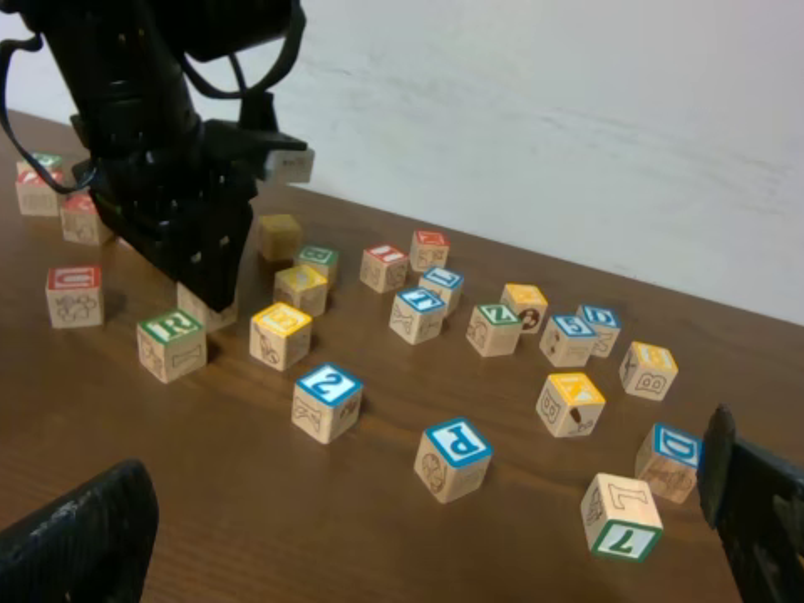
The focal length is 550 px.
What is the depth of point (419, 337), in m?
0.421
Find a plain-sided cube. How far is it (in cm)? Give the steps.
Location: (618, 513)
Edge pixels: (616, 556), (627, 478)
Span in pixels = sqrt((627 - 616)^2 + (556 - 478)^2) = 79 px
True span: about 4.1 cm
Distance from the camera = focal length * true span / span in pixels = 550 * 4.1 / 79 = 28.5 cm
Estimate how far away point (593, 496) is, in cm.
29.7
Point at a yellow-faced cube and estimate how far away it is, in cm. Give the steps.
Location: (649, 365)
Edge pixels: (640, 395), (656, 347)
Span in pixels = sqrt((656 - 640)^2 + (395 - 347)^2) = 51 px
True span: about 3.9 cm
Distance from the camera = focal length * true span / span in pixels = 550 * 3.9 / 51 = 42.1 cm
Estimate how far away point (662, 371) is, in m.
0.406
